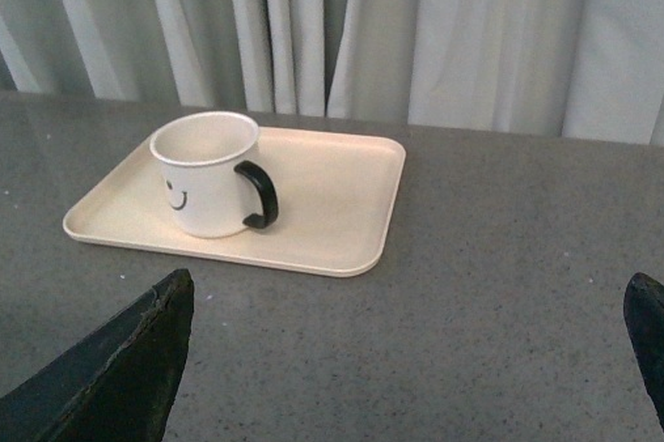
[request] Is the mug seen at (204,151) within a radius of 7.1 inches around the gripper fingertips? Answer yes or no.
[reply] no
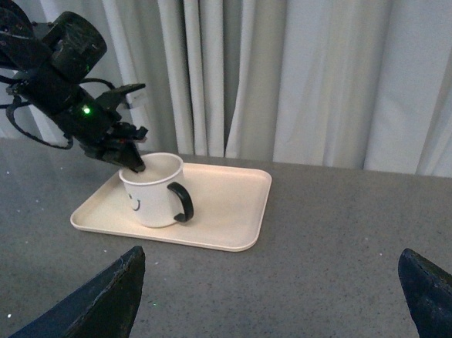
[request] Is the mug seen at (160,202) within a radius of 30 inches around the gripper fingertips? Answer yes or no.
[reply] yes
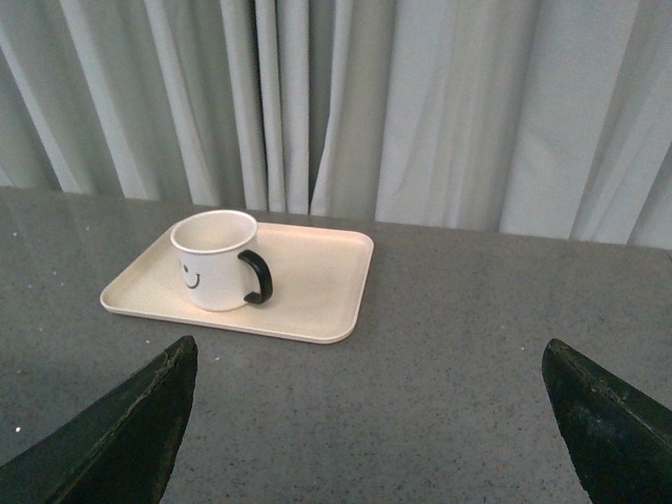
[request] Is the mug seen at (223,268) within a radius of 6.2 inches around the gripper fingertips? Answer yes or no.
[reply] no
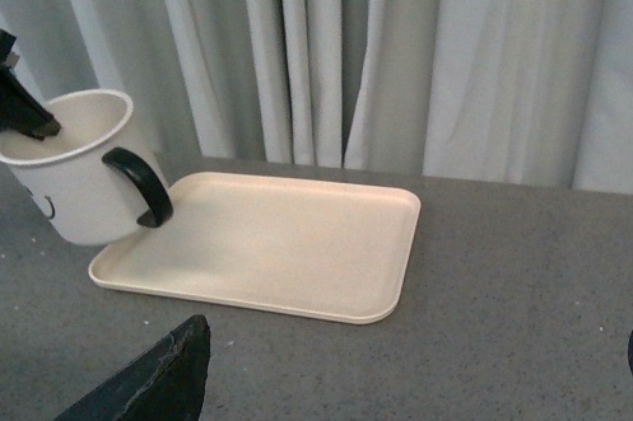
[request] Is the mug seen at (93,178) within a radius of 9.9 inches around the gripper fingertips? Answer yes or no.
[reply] no
